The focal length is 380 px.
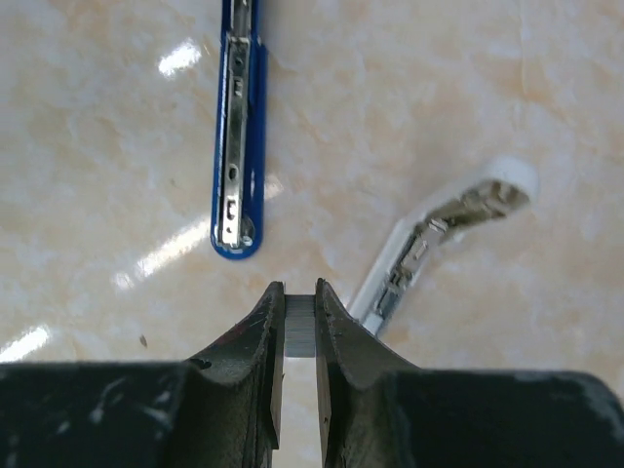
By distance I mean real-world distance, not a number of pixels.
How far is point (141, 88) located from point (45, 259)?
145mm

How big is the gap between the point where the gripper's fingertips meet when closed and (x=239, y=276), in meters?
0.144

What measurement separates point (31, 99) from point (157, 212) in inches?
4.65

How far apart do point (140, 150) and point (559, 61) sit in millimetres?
309

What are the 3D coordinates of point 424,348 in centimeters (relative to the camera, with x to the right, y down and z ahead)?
(8.6, 8.5, 29.2)

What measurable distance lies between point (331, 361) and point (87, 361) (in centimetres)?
28.1

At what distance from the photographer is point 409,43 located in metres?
0.271

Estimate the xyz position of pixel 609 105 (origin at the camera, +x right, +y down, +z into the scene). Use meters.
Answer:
(0.219, -0.097, 0.277)

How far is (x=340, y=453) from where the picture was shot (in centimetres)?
6.7

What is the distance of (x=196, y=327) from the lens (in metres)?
0.286

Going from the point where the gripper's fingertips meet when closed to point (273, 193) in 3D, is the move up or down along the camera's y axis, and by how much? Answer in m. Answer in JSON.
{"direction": "up", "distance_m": 0.052}

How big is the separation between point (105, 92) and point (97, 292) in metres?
0.146

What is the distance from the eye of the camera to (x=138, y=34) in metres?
0.266

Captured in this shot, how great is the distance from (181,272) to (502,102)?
0.266 metres

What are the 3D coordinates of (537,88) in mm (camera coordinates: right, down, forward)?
(165, -109, 275)

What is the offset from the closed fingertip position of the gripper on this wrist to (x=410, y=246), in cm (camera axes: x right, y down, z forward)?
(6.9, -1.4, 10.3)

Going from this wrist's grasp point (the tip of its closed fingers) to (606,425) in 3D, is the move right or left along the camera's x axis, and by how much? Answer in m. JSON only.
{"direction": "right", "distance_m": 0.028}

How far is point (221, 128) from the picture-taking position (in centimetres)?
26.2

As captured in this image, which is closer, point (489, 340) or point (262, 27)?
point (262, 27)

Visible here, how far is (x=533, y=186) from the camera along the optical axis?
0.281 metres

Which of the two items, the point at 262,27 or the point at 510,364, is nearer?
the point at 262,27

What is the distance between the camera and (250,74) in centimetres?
24.4

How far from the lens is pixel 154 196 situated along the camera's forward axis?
0.277 metres

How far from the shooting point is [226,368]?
70 mm
